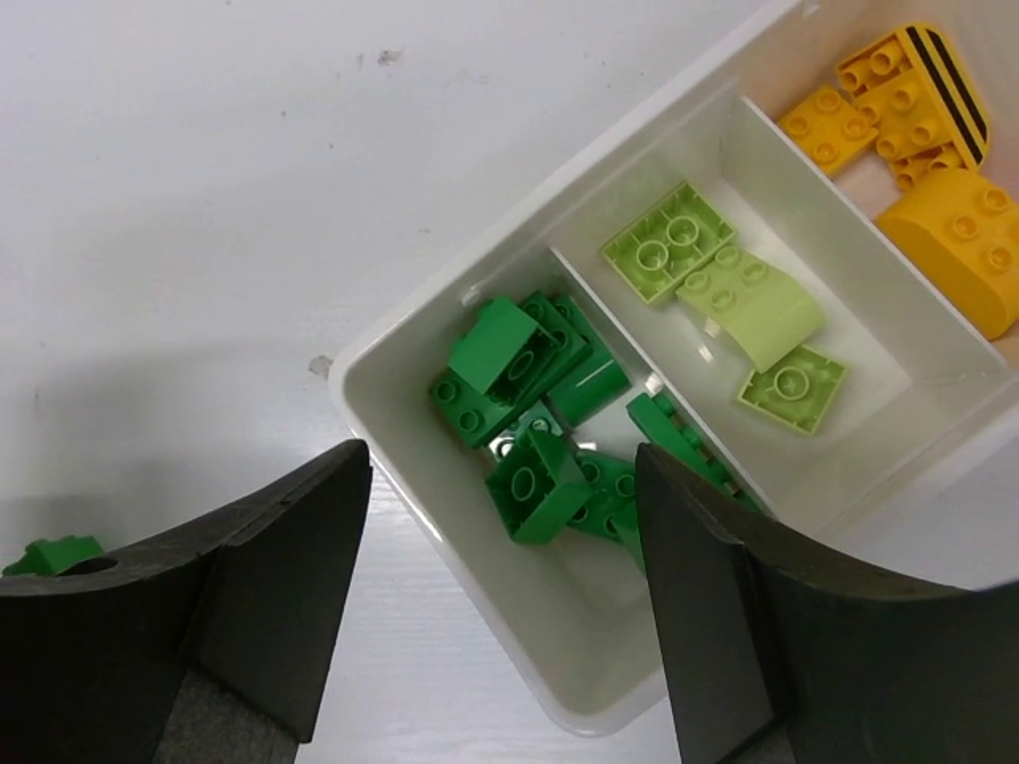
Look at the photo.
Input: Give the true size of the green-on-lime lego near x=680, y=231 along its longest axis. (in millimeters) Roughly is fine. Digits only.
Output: 45
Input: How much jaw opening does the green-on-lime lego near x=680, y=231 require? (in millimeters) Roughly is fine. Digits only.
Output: 31
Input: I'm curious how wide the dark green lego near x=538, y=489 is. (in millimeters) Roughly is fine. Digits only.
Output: 37
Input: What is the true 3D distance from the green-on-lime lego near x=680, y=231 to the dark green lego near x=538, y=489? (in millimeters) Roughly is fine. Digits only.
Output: 124
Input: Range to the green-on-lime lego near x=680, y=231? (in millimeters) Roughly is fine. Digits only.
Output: 266
